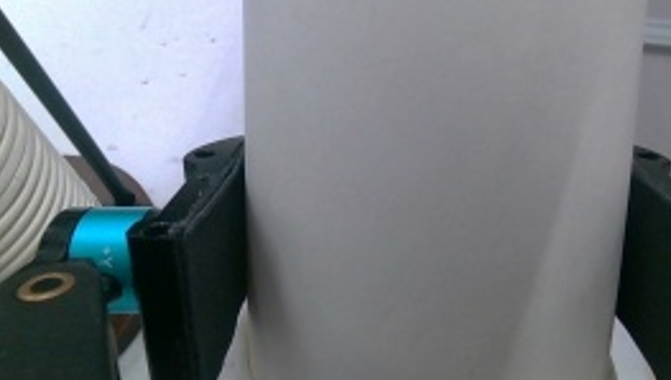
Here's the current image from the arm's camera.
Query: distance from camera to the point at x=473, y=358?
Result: 0.079 m.
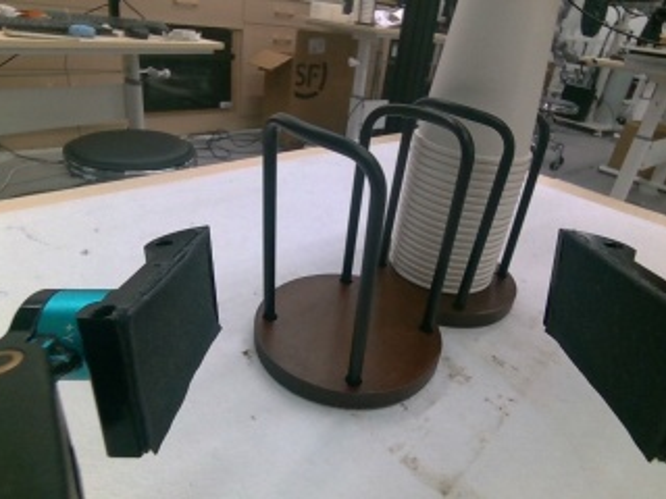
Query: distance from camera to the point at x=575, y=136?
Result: 4.114 m.
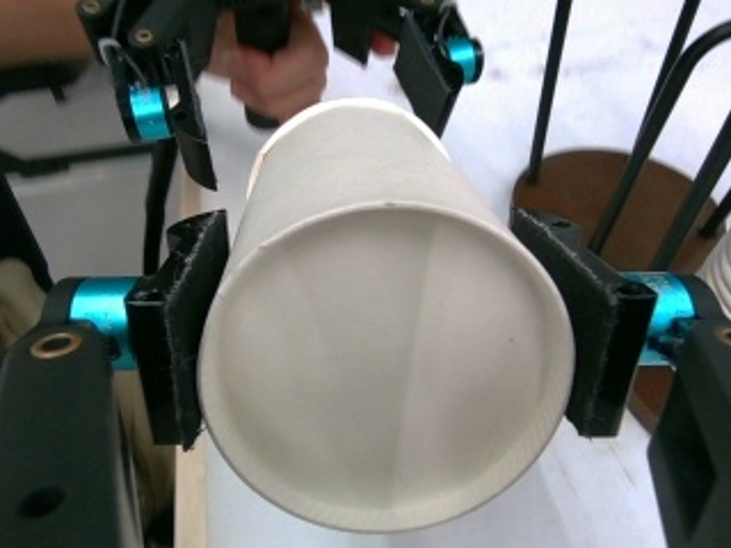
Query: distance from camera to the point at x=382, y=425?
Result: 0.077 m.
